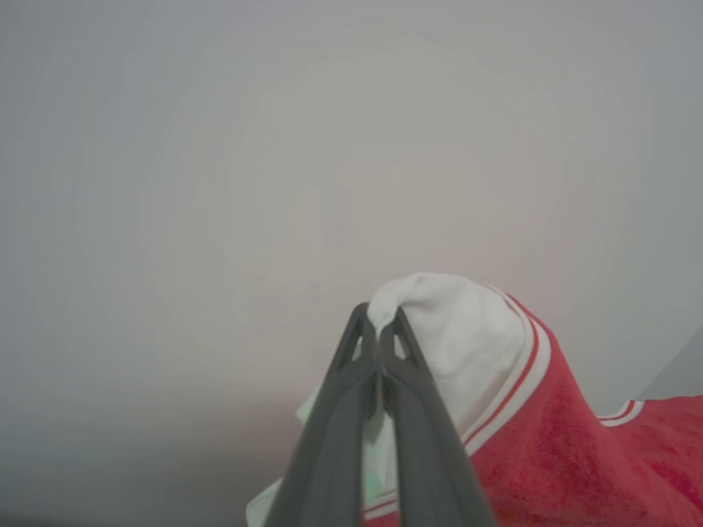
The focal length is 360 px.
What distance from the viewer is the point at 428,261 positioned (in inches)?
11.66

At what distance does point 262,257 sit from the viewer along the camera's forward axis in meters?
0.278

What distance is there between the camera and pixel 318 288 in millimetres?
292

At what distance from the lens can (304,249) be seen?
0.281 meters

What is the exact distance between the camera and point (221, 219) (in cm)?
26.2

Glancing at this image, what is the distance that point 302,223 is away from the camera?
27.4 centimetres

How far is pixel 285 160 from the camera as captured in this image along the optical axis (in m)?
0.255

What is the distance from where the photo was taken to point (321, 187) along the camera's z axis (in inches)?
10.49
